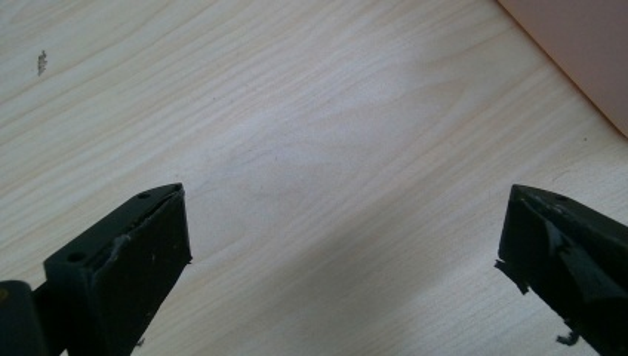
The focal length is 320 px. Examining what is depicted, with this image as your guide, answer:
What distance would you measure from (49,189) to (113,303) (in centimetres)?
15.2

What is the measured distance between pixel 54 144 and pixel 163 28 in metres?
0.089

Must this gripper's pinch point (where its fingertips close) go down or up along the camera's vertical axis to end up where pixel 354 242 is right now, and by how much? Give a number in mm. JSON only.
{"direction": "down", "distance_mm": 22}

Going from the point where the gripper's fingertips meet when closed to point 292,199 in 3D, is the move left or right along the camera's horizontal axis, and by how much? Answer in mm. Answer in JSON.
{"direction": "left", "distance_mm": 20}

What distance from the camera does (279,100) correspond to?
0.165 metres

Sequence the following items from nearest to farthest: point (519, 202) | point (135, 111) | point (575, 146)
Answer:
point (519, 202)
point (575, 146)
point (135, 111)

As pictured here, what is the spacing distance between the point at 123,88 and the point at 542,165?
21.6 centimetres

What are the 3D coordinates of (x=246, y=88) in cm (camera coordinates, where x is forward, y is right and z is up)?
(16.9, -3.5, 4.7)

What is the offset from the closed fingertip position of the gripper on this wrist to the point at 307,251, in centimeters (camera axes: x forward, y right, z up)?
(3.5, -1.3, -2.6)

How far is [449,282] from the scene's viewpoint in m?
0.139

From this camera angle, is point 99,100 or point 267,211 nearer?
point 267,211

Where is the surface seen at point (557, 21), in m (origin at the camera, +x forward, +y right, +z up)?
(0.137, 0.105, 0.067)

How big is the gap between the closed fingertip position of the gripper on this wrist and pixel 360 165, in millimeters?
44

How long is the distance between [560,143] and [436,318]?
0.097 m

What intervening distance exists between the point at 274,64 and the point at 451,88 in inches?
3.53

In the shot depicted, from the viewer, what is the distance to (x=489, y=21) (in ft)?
0.524

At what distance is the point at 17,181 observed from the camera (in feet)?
0.572

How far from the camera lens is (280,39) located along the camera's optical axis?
0.564 ft

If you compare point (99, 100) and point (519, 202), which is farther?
point (99, 100)

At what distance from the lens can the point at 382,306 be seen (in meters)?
0.140

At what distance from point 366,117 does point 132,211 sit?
0.114m

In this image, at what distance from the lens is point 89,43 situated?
0.187 m

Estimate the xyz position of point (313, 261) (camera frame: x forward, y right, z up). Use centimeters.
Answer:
(14.7, 0.0, -3.8)

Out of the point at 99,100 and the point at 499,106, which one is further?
the point at 99,100

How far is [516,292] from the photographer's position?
5.30 inches

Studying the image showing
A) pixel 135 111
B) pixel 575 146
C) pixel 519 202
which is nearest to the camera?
pixel 519 202

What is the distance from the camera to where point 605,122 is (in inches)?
5.66
